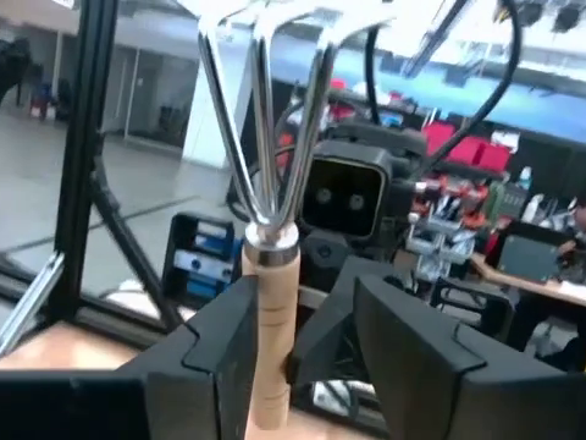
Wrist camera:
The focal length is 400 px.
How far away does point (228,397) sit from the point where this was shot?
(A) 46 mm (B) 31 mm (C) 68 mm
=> C
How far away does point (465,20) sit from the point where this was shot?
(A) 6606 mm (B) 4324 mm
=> B
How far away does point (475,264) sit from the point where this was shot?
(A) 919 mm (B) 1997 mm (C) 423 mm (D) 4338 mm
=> B
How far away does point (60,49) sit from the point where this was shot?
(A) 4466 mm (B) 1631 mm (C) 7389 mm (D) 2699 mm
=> A
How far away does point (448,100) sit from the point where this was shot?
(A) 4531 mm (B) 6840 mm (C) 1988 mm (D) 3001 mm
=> A
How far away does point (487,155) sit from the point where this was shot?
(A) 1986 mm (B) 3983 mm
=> A
